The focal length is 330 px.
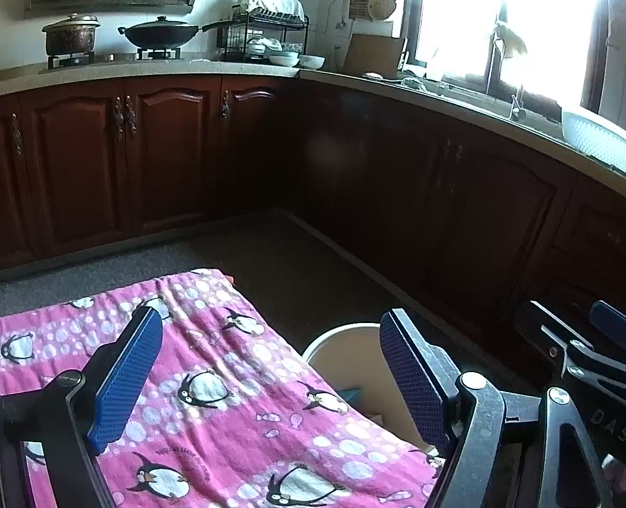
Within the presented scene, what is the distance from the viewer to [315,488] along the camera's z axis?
0.764 ft

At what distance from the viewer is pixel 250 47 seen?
4.904 feet

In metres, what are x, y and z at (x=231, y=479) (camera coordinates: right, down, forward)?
(-0.064, 0.202, 0.239)

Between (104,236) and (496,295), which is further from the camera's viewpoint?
(104,236)

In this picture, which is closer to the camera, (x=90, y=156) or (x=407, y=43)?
(x=90, y=156)

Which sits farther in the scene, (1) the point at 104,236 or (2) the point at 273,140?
(2) the point at 273,140

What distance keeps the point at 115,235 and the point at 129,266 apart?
14.5 cm

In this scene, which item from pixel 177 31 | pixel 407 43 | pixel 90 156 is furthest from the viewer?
pixel 407 43

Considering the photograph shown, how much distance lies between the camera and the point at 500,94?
130.5 centimetres

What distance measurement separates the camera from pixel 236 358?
1.172ft

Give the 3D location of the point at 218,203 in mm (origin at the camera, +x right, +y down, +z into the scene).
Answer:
(-440, -235, 1496)

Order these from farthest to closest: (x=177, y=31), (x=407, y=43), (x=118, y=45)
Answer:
(x=407, y=43)
(x=118, y=45)
(x=177, y=31)

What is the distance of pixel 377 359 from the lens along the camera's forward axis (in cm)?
59.3

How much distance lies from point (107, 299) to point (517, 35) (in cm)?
157.7

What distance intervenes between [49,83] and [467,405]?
1.26 meters

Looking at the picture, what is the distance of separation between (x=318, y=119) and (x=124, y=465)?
4.770 ft

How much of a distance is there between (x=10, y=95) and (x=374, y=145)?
1.36 meters

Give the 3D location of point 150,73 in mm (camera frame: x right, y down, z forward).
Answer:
(-575, -655, 967)

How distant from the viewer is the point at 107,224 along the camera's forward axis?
1163mm

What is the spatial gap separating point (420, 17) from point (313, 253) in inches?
58.56

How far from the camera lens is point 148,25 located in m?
1.01

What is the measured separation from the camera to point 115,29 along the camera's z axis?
113.2 centimetres

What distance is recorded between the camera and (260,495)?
228 mm
